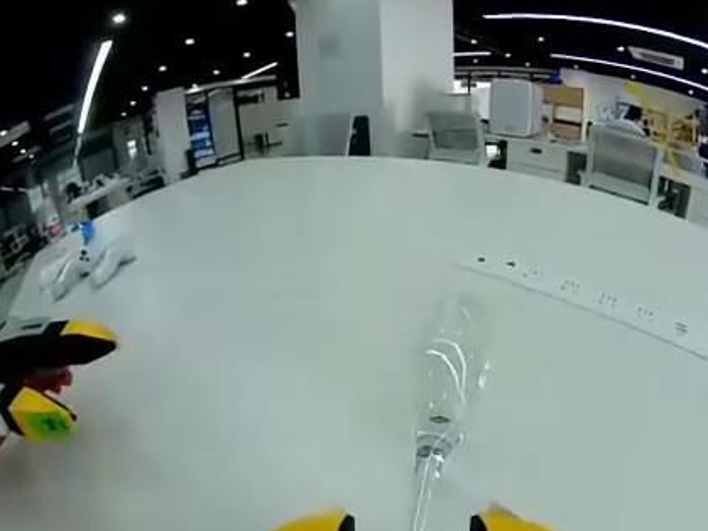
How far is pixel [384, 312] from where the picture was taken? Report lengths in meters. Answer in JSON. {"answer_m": 0.32}
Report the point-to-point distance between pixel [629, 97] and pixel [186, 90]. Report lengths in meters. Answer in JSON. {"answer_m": 8.19}
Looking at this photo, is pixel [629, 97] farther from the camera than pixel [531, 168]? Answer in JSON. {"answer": true}
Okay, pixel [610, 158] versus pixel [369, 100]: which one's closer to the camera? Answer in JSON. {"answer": "pixel [610, 158]"}
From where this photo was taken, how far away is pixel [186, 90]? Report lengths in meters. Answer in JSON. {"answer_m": 6.21}
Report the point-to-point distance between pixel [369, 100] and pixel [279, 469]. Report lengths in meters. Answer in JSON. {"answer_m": 2.81}
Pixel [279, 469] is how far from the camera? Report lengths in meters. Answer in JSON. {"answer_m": 0.18}
